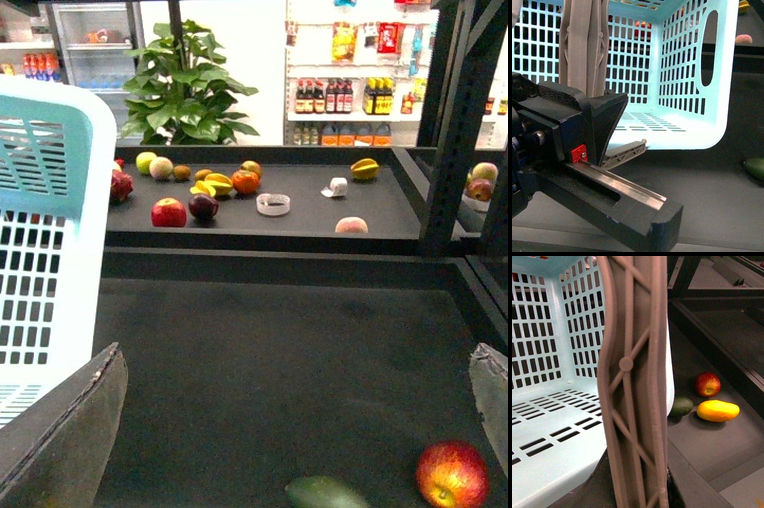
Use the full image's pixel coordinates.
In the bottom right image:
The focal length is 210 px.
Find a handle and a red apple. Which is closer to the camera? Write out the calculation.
Handle: at (632, 387), depth ≈ 7.1 cm
Red apple: at (708, 384), depth ≈ 67.9 cm
Comparison: 7.1 < 67.9
Closer: handle
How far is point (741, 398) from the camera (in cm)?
74.4
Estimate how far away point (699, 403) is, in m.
0.678
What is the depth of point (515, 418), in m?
0.274
